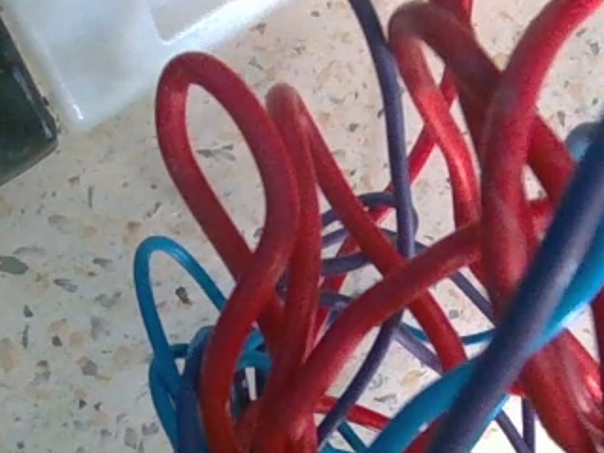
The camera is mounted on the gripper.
Query: Please tell me the depth of the point at (570,401) as seen from the camera. Give it in mm.
Result: around 69mm
Query: Can you estimate how far the point at (329,180) is from the point at (240,104), in mm?
Result: around 20mm
Query: Can you estimate how far the point at (110,197) is from the point at (301,272), in mm?
Result: around 66mm
Query: Tell me the distance from the viewpoint to the point at (110,197). Give it in mm.
Result: around 125mm
Query: Distance of the point at (301,272) from the lens, in mm?
Result: around 68mm
Query: depth from camera for the point at (240,104)
Give it in mm.
Result: around 67mm
Query: More than 200mm between the camera and the point at (293,189)? True or false?
Result: false
